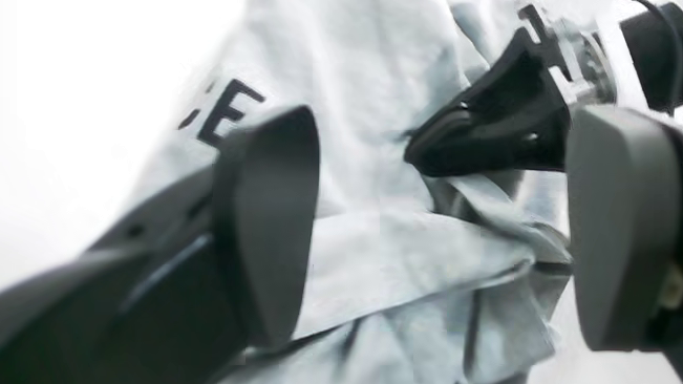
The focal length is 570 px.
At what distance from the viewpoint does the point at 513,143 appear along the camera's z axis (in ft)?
0.868

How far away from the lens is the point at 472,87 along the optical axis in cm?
29.5

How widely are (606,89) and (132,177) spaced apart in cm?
21.0

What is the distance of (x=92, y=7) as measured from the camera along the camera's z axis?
0.287 meters

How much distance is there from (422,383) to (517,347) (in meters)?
0.046

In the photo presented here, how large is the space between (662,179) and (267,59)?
9.63 inches

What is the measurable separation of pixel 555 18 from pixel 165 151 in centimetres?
18.2

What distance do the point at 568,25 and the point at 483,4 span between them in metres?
0.120

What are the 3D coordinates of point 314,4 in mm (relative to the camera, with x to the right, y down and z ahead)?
(-13, -100, 309)

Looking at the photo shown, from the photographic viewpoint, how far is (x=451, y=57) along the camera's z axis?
1.031ft

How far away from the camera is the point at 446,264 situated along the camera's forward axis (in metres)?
0.241

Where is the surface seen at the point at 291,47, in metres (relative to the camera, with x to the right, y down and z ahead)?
(-0.024, -0.074, 0.299)

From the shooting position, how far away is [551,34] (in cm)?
25.6

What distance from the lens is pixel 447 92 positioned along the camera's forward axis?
311 mm

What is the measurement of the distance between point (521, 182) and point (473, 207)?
4.8 cm

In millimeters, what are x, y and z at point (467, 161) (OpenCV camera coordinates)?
(63, -16, 278)

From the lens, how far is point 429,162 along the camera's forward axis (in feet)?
0.937

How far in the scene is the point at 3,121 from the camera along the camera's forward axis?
0.262 m
